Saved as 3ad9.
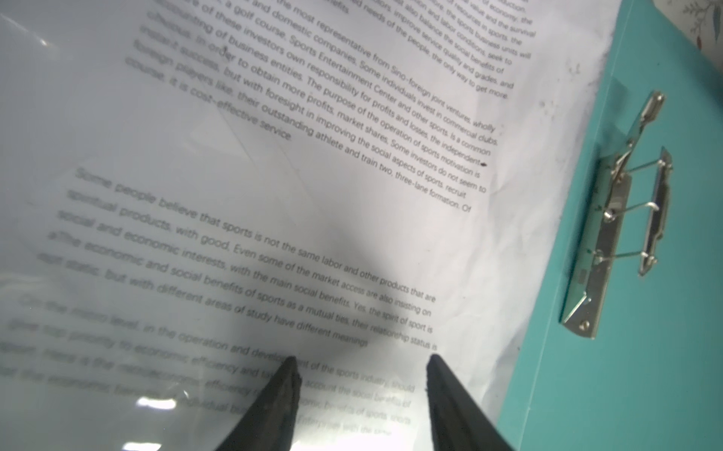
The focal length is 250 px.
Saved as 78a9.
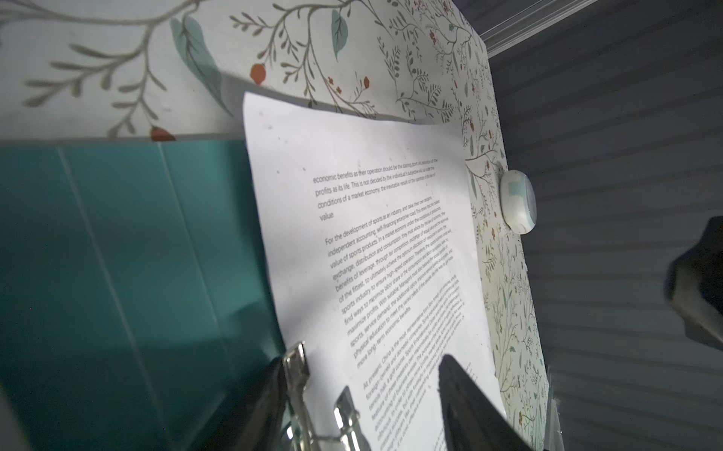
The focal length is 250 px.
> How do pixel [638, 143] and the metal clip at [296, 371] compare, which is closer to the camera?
The metal clip at [296, 371]
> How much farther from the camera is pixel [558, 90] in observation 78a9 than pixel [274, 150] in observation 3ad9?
422 mm
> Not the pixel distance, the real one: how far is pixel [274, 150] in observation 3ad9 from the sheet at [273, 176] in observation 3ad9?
9 mm
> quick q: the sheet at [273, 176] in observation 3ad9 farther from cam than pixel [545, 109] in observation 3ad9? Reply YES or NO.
NO
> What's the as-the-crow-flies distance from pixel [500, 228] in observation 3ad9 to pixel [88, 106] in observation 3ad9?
167 mm
